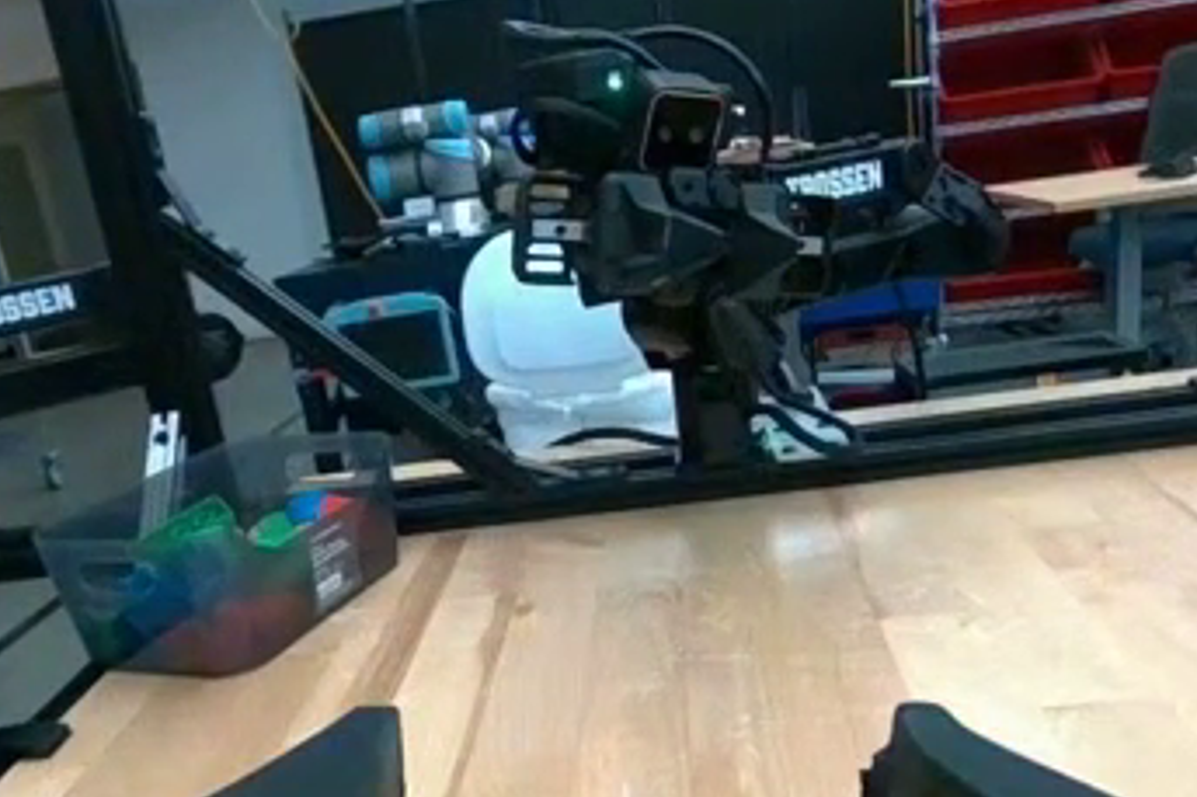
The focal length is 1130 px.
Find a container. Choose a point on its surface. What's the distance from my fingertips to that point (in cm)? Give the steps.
Where the fingertips would meet: at (653, 747), depth: about 10.9 cm
Container: at (231, 551), depth: about 60.9 cm
Ahead = object depth - fingertip depth = 60.9 - 10.9 = 50.0 cm
Right of the fingertips: about -18.0 cm
Down from the fingertips: about -2.1 cm
Total distance = sqrt(ahead^2 + right^2 + down^2) = sqrt(50.0^2 + (-18.0)^2 + (-2.1)^2) = 53.2 cm
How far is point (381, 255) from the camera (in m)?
2.929
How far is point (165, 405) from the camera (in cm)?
78.1
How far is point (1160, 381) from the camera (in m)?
0.786
